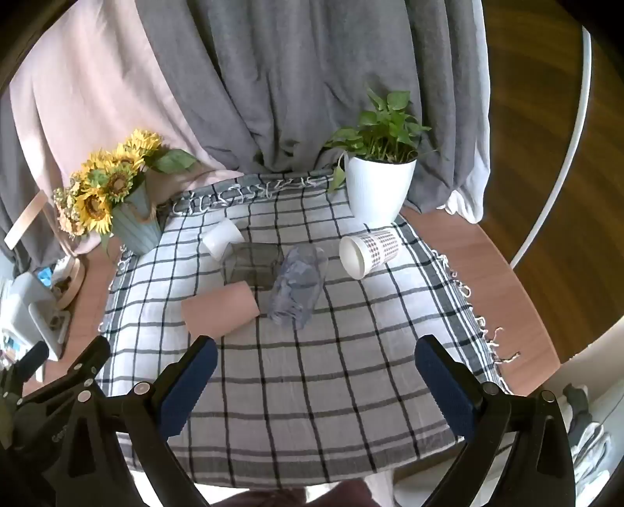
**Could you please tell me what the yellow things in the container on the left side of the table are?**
Sunflowers

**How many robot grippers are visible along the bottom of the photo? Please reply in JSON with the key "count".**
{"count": 2}

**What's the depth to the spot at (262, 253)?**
15.4 inches

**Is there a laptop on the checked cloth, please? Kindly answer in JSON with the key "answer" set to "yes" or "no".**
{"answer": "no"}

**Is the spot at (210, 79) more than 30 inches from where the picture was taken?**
no

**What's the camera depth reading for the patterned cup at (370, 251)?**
14.4 inches

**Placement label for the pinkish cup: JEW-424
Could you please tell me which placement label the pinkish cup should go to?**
The pinkish cup should go to JEW-424.

